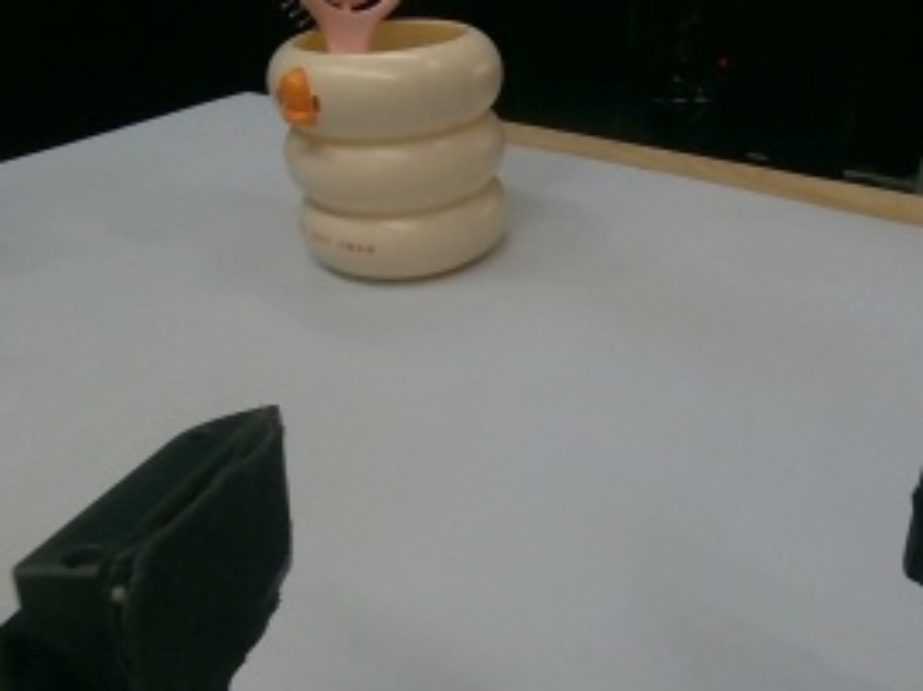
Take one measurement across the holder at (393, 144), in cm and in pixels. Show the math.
Actual size ≈ 9.8 cm
Edges: (282, 146), (504, 140)
Size in pixels = sqrt((504 - 282)^2 + (146 - 140)^2) = 222 px
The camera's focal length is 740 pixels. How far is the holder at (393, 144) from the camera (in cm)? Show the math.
Depth = focal length * actual size / size in pixels = 740 * 9.8 / 222 = 32.7 cm
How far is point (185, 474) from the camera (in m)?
0.073
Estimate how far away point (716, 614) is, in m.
0.191
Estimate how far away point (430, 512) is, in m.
0.225
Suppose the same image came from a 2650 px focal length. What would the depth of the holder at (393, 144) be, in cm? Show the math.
Depth = focal length * actual size / size in pixels = 2650 * 9.8 / 222 = 117.0 cm
